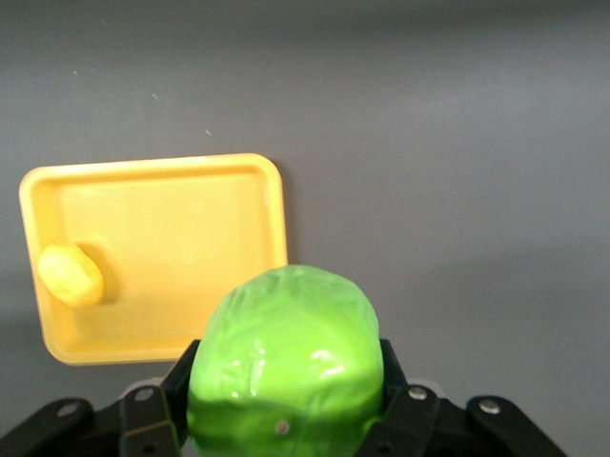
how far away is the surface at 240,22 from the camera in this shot Approx. 462 mm.
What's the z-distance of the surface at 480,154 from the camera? Approx. 483 mm.
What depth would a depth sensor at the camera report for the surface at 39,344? Approx. 522 mm.
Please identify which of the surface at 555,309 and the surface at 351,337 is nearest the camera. The surface at 351,337.
